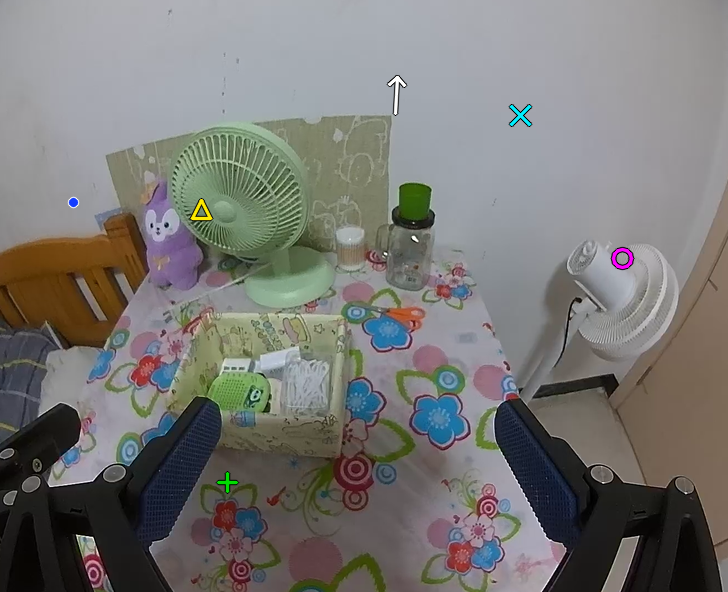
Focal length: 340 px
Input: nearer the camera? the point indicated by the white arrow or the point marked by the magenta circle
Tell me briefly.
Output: The point indicated by the white arrow is in front.
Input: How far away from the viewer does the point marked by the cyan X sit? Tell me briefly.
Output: That's 54.3 centimetres.
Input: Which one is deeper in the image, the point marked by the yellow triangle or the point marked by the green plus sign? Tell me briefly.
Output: I'd go with the point marked by the yellow triangle.
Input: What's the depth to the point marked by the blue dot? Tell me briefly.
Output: About 57.3 centimetres from the camera.
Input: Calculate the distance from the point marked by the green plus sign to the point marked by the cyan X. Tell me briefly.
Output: ~77.0 centimetres
